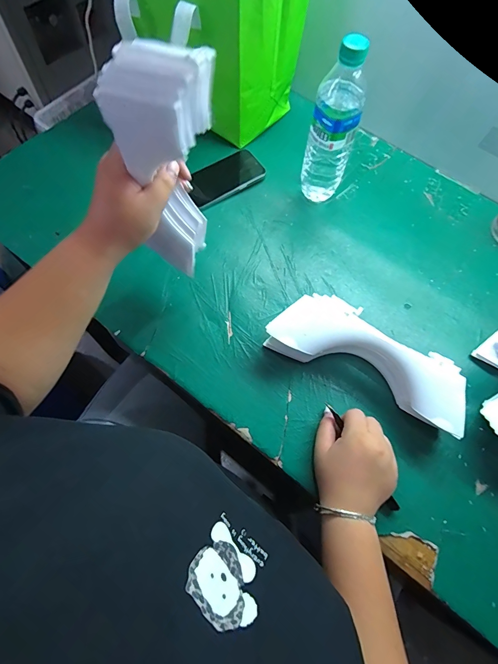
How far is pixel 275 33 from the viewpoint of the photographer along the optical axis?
51.1 cm

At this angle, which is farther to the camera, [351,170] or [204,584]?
[351,170]

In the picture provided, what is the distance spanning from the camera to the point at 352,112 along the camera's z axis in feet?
1.50

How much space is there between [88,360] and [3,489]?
1122mm

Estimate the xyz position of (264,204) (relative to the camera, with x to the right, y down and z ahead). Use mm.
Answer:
(26, -219, 588)

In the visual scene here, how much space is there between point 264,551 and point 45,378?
11.11 inches

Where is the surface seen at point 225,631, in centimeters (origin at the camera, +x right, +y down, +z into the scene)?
(-1.4, 17.8, 20.4)

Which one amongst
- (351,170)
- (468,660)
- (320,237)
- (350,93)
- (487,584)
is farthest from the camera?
(468,660)

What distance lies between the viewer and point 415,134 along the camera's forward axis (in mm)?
640

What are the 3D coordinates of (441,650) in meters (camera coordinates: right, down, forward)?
(0.537, 0.889, 0.955)

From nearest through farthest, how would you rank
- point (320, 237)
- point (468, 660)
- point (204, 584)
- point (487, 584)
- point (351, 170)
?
point (204, 584) → point (487, 584) → point (320, 237) → point (351, 170) → point (468, 660)

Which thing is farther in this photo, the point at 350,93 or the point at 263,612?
the point at 350,93

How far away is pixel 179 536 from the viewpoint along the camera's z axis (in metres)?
0.23

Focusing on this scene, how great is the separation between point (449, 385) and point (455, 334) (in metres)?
0.13

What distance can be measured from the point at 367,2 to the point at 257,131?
10.40 inches

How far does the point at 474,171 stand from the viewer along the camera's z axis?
0.61 meters

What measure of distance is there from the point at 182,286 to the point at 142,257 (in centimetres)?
8.0

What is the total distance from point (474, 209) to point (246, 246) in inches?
16.35

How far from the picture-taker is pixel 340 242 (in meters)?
0.57

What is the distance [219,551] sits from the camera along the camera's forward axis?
0.24 metres

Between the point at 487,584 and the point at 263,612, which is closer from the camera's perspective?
the point at 263,612

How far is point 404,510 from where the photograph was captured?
1.369 feet

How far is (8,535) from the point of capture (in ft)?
0.56
